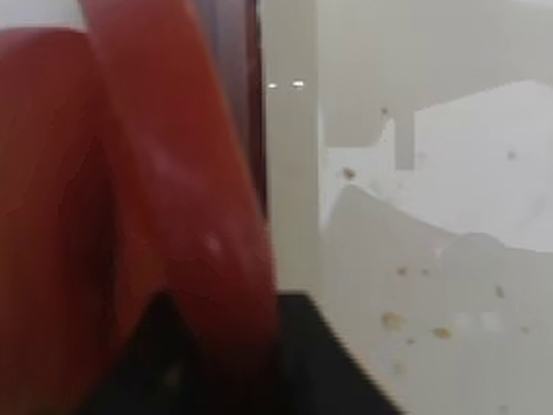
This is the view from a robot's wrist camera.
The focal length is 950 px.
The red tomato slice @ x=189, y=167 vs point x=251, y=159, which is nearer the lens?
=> Between the red tomato slice @ x=189, y=167 and point x=251, y=159, the one that comes first in depth is the red tomato slice @ x=189, y=167.
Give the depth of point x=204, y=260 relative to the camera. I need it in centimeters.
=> The distance from the camera to point x=204, y=260 is 10.1 centimeters.
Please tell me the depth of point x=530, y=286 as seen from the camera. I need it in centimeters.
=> The z-distance from the camera to point x=530, y=286 is 17.3 centimeters.
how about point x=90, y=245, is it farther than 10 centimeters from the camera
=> yes
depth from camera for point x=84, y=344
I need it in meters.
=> Point x=84, y=344 lies at roughly 0.116 meters from the camera.
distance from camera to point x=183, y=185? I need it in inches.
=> The estimated depth of point x=183, y=185 from the camera is 4.0 inches.
